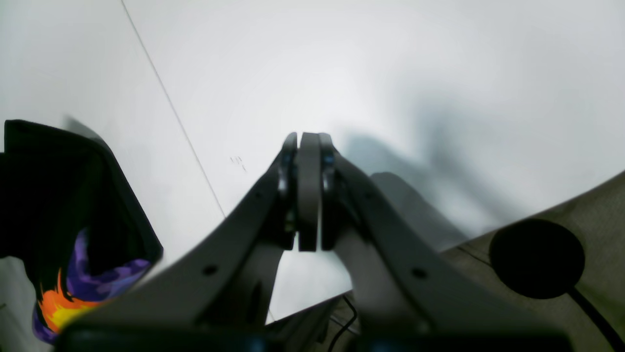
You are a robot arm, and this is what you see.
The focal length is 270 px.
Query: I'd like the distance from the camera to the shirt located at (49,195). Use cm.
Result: About 28.7 cm.
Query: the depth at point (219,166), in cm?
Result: About 21.3 cm.
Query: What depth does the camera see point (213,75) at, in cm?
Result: About 21.2 cm.
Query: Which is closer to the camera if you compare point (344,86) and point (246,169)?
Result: Point (344,86).
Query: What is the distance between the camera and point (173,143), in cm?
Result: About 23.0 cm.
